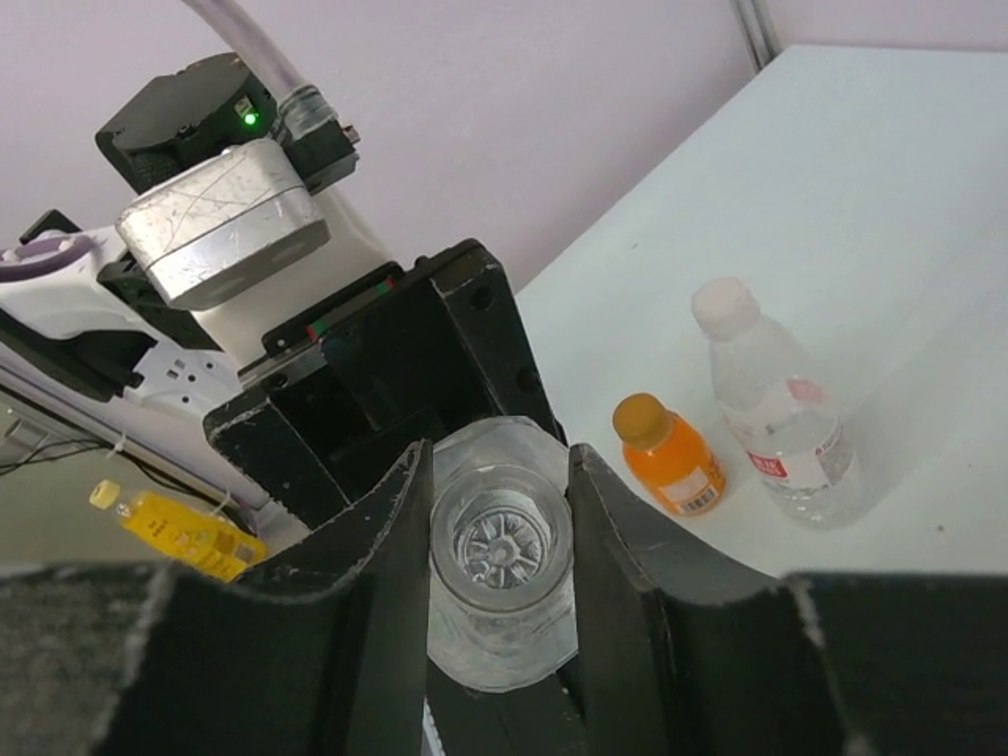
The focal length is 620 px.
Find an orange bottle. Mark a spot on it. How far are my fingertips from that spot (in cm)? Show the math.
Where the fingertips would meet: pixel (506, 451), depth ≈ 14.9 cm
Orange bottle: pixel (670, 457), depth ≈ 46.5 cm
Ahead = object depth − fingertip depth = 46.5 − 14.9 = 31.6 cm
Right of the fingertips ≈ 12.1 cm
Down from the fingertips ≈ 4.0 cm
Distance = √(ahead² + right² + down²) = √(31.6² + 12.1² + 4.0²) = 34.1 cm
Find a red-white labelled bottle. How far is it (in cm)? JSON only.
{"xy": [780, 416], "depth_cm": 37.0}
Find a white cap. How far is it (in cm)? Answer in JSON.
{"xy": [725, 304], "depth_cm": 33.2}
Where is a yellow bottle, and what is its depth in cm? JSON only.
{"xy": [166, 537], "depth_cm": 74.0}
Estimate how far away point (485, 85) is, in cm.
77.2
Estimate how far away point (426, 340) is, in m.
0.206
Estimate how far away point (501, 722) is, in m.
0.497
